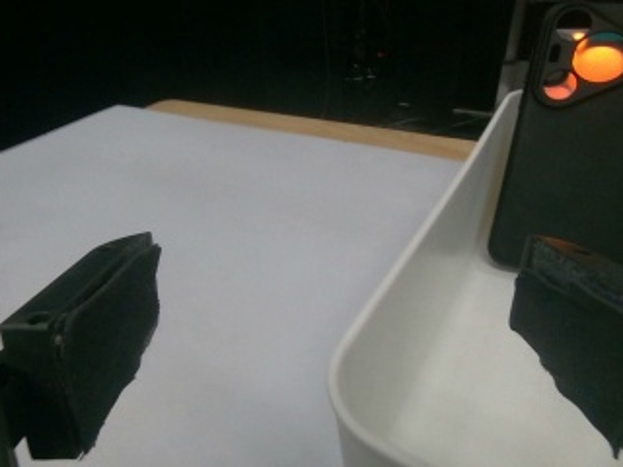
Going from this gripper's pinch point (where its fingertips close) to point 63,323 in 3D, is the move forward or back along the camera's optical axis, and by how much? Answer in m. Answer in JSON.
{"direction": "back", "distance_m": 0.052}

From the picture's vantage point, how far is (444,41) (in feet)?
5.427

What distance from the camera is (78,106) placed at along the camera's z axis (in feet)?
3.935

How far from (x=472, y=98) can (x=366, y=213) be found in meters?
1.889

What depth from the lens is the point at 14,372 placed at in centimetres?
6.0

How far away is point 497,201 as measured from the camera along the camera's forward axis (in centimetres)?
28.6

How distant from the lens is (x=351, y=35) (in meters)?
1.864

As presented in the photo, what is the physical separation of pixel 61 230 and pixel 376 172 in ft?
0.953

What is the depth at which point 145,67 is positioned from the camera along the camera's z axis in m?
1.379

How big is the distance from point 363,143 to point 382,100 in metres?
1.618

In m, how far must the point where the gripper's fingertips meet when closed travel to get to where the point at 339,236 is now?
0.215

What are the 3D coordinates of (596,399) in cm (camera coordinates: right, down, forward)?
(4.8, 2.8, 7.4)

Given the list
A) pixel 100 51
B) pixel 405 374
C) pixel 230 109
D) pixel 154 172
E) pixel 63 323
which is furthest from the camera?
pixel 100 51

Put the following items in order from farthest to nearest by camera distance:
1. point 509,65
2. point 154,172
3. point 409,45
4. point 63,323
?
1. point 409,45
2. point 509,65
3. point 154,172
4. point 63,323

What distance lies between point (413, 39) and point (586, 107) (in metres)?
1.792

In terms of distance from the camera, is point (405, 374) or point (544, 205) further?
point (544, 205)

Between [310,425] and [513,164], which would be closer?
[310,425]

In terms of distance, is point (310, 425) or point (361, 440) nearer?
point (361, 440)

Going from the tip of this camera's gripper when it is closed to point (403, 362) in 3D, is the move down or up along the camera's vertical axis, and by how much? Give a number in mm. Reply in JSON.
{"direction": "down", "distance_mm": 51}

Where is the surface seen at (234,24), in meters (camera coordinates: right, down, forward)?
(-0.271, -0.739, 1.474)

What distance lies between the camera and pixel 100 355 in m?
0.069

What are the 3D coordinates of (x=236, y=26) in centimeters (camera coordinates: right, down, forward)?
(-26.5, -73.4, 147.9)

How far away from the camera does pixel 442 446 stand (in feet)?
0.624

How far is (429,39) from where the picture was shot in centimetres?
175.0

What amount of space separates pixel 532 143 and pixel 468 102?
192.6 cm

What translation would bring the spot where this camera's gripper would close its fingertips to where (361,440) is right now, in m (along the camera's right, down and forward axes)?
(0.008, 0.042, -0.013)

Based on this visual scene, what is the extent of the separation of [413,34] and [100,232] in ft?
6.002
